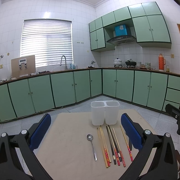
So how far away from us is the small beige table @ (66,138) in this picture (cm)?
approx. 34.6cm
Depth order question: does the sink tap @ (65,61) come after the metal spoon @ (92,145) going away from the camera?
yes
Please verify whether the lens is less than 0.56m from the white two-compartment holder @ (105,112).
yes
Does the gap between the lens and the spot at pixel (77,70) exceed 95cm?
yes
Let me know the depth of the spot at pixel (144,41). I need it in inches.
approx. 49.7in
